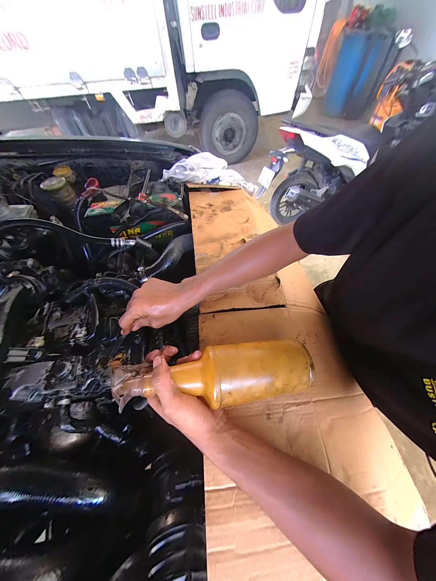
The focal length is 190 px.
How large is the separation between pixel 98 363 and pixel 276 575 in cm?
41.9

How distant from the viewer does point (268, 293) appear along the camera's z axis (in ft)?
1.404

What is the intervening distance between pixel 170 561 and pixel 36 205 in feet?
3.239

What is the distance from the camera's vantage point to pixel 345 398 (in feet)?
1.145

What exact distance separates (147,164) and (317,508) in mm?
1014

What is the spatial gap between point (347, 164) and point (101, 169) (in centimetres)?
211.3

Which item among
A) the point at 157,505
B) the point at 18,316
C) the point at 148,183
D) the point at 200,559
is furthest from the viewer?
the point at 148,183

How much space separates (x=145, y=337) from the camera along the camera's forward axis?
15.74 inches

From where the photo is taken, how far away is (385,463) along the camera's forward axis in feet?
1.140

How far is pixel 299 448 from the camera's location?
30.5 cm

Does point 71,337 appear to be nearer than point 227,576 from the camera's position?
No

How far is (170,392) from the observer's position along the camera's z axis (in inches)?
9.22

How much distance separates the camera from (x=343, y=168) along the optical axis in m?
1.787

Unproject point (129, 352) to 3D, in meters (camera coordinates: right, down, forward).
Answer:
(-0.188, 0.133, 0.398)

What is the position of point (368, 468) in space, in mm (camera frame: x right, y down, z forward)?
(257, 305, 317)

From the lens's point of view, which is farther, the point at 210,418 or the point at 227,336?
the point at 227,336

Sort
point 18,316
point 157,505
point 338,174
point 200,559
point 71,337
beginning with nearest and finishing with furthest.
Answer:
point 200,559
point 157,505
point 71,337
point 18,316
point 338,174

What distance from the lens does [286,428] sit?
31.5 centimetres

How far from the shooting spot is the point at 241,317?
15.98 inches

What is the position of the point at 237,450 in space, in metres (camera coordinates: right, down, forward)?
(0.025, 0.212, 0.246)

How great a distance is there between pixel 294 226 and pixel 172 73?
253.2 cm

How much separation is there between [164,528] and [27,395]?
358 mm

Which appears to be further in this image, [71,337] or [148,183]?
[148,183]
